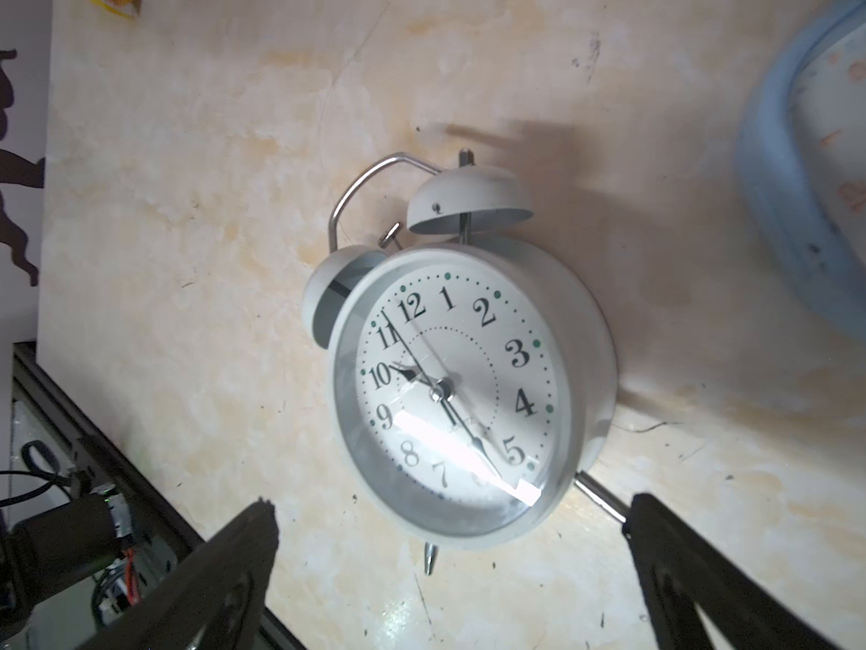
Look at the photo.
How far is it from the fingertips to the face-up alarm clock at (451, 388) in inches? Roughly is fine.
Right now, the face-up alarm clock at (451, 388) is 2 inches from the gripper tips.

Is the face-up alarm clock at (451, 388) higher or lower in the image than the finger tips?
In the image, the face-up alarm clock at (451, 388) appears higher than the finger tips.

